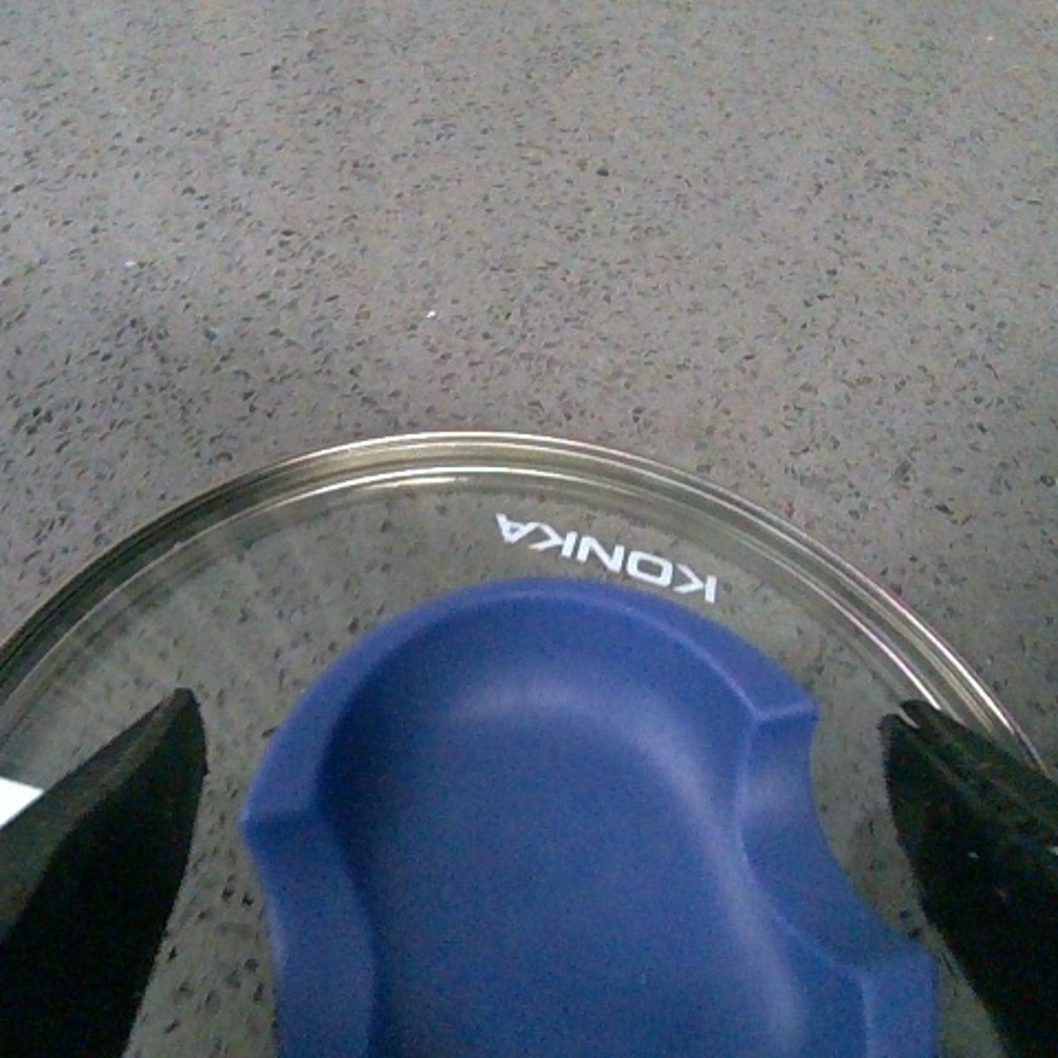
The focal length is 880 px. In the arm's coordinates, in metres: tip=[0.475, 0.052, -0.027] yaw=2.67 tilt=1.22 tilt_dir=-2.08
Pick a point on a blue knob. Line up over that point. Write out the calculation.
Blue knob: at (567, 838)
Spot straight below the gripper: (531, 727)
Offset right in the picture ~ 0.000 m
Offset up in the picture ~ -0.018 m
Picture right, in the arm's axes = (cos(yaw), sin(yaw)) = (cos(2.67), sin(2.67)) = (-0.891, 0.454)
Picture up, in the arm's axes = (-sin(yaw), cos(yaw)) = (-0.454, -0.891)
Move = offset right * picture right + offset up * picture up = 0.000 * (-0.891, 0.454) + (-0.018) * (-0.454, -0.891) = (0.008, 0.016) m
New position = tip + move = (0.475, 0.052) + (0.008, 0.016) = (0.483, 0.068) m
Length of the move = sqrt(0.008**2 + 0.016**2) = 0.018 m
Already lined up (within 0.02 m)? 0.018 < 0.02, so yes
